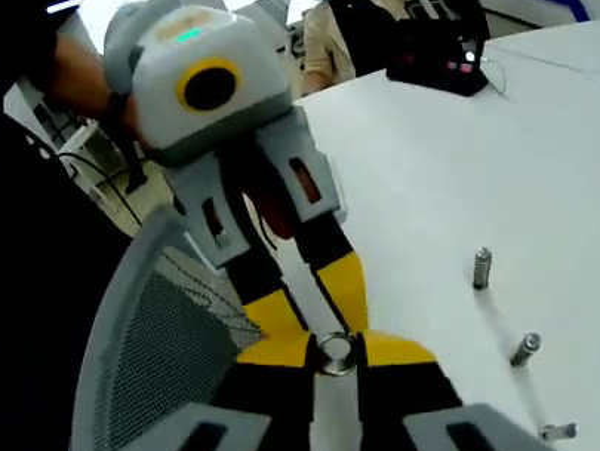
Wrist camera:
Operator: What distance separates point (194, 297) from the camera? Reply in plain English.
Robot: Looking through the camera, point (194, 297) is about 32.4 cm away.
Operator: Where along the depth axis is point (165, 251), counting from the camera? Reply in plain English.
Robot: The range from the camera to point (165, 251) is 31.4 cm.
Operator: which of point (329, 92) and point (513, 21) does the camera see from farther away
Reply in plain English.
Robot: Between point (329, 92) and point (513, 21), the object deeper in the scene is point (513, 21).
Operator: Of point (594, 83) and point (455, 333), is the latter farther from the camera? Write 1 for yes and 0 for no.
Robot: 0
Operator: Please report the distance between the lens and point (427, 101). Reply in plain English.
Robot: From where the picture was taken, point (427, 101) is about 50.4 cm away.
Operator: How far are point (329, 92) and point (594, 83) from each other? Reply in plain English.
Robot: The Euclidean distance from point (329, 92) to point (594, 83) measures 59.8 cm.
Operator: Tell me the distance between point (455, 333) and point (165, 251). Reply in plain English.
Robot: Straight-line distance, point (455, 333) to point (165, 251): 30.0 cm.
